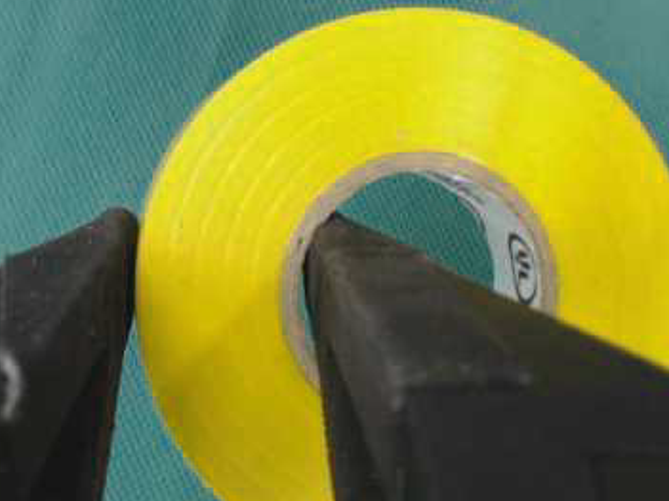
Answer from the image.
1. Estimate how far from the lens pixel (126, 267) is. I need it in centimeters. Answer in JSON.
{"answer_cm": 14.5}
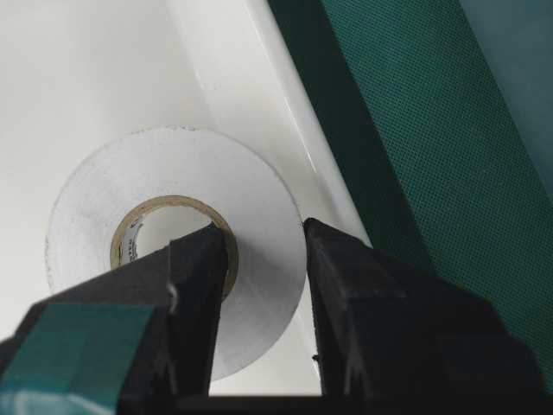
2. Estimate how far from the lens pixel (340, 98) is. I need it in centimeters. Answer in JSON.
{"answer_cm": 23.4}
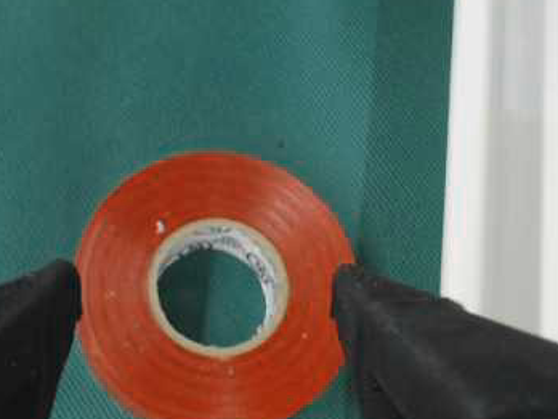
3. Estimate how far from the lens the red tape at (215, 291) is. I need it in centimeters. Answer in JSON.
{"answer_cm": 28.6}
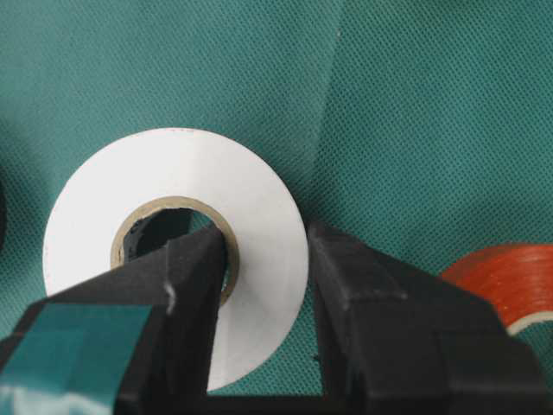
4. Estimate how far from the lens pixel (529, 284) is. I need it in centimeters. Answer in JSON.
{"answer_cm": 15.9}
